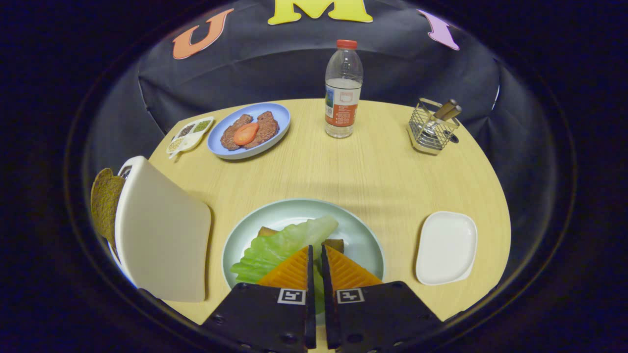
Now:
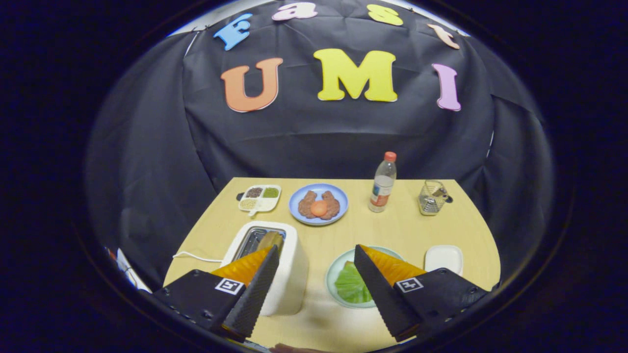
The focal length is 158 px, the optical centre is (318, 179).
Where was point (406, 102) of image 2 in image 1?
[386, 26]
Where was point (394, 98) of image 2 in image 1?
[369, 19]
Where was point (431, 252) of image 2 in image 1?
[432, 221]
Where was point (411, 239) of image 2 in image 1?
[397, 188]
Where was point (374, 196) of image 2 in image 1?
[328, 109]
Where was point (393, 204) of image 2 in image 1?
[366, 128]
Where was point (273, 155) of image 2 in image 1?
[216, 87]
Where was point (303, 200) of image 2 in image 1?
[231, 126]
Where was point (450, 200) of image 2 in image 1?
[455, 139]
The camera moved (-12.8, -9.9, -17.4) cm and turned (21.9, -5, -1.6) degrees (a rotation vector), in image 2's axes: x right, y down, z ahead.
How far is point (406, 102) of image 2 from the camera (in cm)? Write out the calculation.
Match in image 1: (386, 26)
Lens distortion: too large to triangulate
Depth ≈ 55.4 cm
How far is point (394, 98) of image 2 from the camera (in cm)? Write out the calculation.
Match in image 1: (369, 19)
Lens distortion: too large to triangulate
Depth ≈ 55.6 cm
